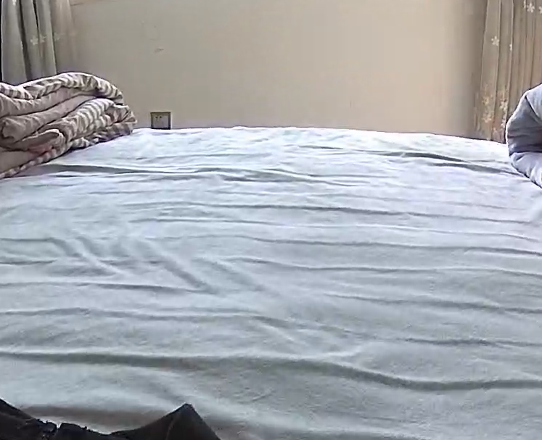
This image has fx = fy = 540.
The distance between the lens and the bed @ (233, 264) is 50.2 cm.
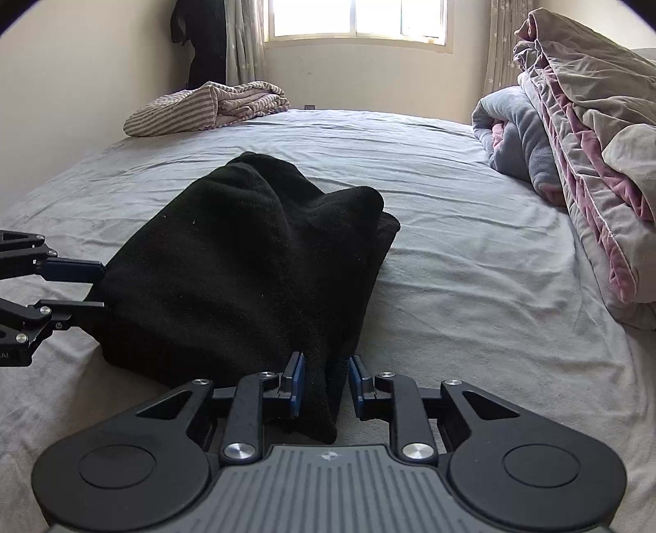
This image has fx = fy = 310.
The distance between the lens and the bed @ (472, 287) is 28.2 cm.
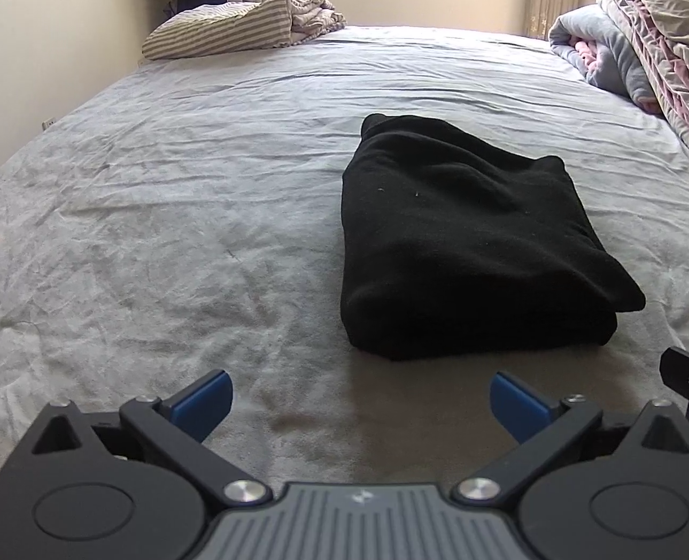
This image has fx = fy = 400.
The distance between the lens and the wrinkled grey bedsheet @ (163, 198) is 45.5 cm.
